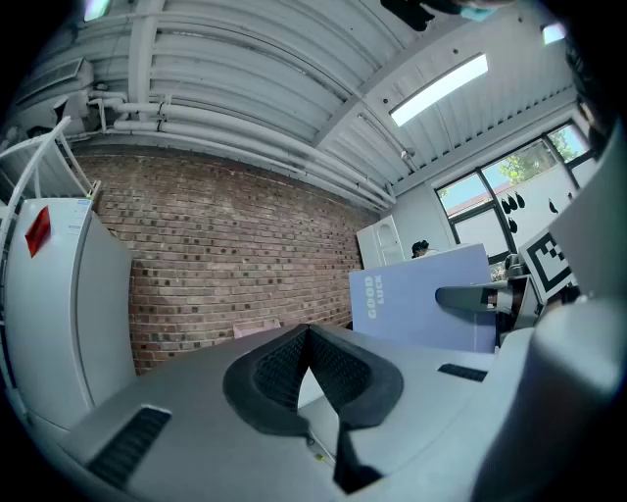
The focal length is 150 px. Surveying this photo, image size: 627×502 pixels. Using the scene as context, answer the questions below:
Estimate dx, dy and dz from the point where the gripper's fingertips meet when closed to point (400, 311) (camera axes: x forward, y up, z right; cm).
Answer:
(9.9, -4.5, 13.4)

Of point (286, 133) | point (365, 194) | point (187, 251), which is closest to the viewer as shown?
point (187, 251)

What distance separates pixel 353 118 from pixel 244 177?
1.26 metres

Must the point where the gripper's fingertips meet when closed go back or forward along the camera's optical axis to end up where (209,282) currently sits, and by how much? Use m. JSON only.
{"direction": "forward", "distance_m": 0.774}

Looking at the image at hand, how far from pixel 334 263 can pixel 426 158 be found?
8.403 feet

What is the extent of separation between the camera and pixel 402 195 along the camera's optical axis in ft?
8.54

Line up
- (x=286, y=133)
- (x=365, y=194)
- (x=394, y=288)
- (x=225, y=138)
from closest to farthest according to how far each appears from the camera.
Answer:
1. (x=394, y=288)
2. (x=225, y=138)
3. (x=286, y=133)
4. (x=365, y=194)

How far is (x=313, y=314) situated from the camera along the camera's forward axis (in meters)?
1.31

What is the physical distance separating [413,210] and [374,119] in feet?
5.83

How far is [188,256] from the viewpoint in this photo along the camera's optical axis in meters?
0.84

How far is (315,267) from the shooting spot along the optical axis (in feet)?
4.90

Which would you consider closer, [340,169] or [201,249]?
[201,249]

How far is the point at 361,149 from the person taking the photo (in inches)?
70.83

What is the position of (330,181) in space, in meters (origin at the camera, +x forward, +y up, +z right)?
(1.895, 0.938, 0.243)

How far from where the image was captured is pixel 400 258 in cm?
150.0

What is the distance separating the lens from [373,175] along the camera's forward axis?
232.7 cm

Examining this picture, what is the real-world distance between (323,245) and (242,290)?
975mm

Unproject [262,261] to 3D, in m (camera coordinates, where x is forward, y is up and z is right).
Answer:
(1.171, -0.087, -0.414)

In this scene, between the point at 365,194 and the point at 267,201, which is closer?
the point at 267,201

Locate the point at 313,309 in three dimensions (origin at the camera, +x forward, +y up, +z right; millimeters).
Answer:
(1317, -545, 2)

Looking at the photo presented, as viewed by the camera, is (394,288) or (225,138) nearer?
(394,288)

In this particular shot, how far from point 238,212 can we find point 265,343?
1305mm

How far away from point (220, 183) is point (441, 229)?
10.297 feet

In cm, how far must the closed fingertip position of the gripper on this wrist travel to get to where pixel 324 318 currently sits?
139.7

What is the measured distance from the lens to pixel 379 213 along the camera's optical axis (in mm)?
2951

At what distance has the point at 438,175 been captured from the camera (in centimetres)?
206.1

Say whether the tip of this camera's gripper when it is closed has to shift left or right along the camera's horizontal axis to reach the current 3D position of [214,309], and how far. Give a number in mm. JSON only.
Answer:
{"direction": "left", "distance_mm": 673}
